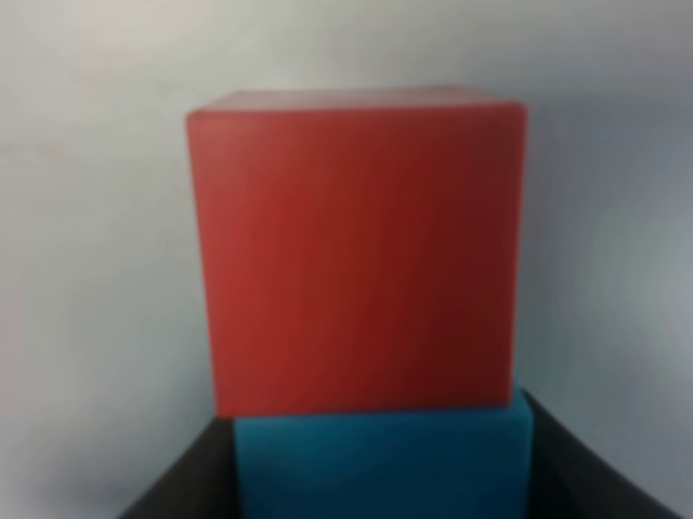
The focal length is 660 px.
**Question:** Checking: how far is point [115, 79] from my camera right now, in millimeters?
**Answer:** roughly 119 mm

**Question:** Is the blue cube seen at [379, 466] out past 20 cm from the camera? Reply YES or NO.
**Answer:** NO

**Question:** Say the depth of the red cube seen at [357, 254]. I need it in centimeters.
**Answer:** roughly 9.0 cm

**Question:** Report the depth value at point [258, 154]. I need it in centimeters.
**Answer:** roughly 8.5 cm

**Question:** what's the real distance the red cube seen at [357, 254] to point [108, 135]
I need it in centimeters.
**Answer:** roughly 5.8 cm

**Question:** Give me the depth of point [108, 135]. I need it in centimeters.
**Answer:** roughly 12.0 cm

